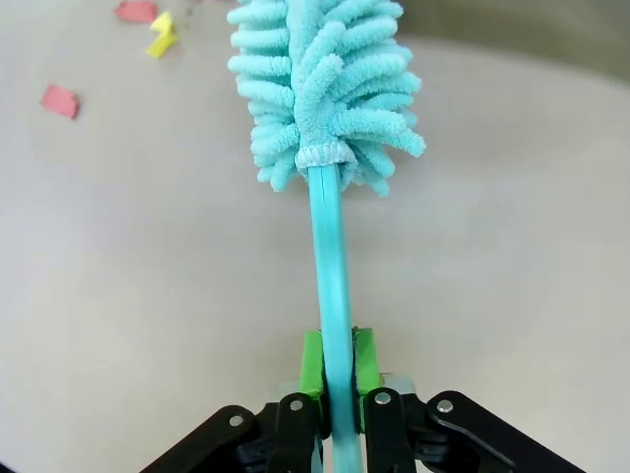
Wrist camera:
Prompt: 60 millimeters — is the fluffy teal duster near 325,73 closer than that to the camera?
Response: No.

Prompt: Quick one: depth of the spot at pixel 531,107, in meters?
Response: ~0.224 meters.

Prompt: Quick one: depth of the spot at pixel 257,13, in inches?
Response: ~4.7 inches.

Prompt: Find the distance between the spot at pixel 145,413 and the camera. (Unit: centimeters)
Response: ~24.9 centimeters.

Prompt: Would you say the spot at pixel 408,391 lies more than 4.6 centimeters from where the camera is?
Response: Yes.

